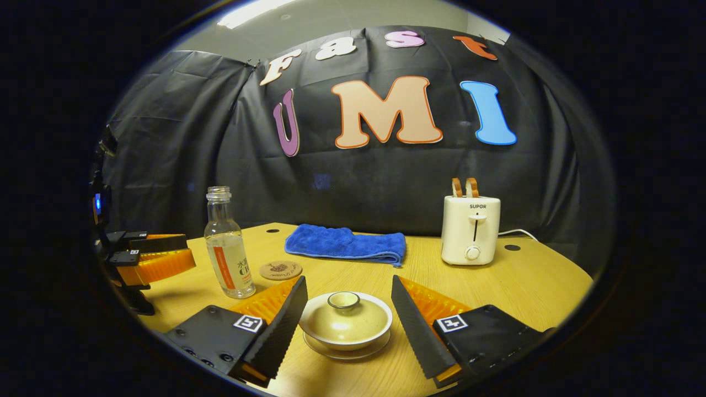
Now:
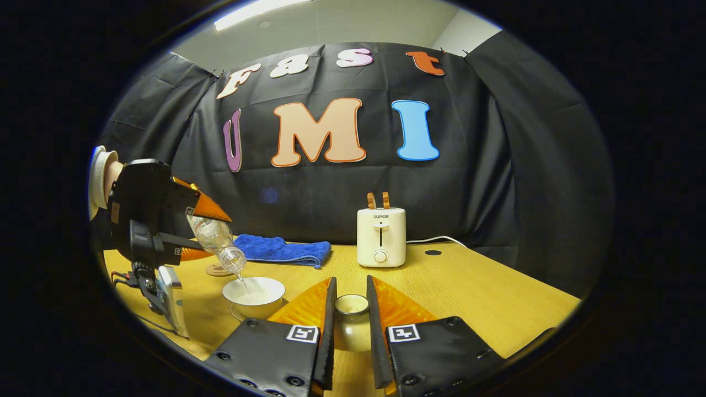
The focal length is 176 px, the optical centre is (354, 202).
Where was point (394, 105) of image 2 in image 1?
[462, 85]
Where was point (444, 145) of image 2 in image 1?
[519, 130]
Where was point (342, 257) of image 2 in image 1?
[420, 252]
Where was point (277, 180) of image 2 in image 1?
[341, 163]
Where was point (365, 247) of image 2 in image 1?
[454, 242]
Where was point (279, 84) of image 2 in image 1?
[329, 65]
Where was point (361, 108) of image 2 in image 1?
[429, 87]
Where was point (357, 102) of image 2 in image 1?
[424, 81]
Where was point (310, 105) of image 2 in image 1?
[371, 83]
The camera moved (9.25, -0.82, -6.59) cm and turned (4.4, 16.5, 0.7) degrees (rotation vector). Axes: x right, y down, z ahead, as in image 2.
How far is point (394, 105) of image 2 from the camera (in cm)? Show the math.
Match in image 1: (462, 85)
Lens distortion: too large to triangulate
Estimated depth ≈ 63.4 cm
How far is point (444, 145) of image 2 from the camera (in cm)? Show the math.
Match in image 1: (519, 130)
Lens distortion: too large to triangulate
Estimated depth ≈ 60.2 cm
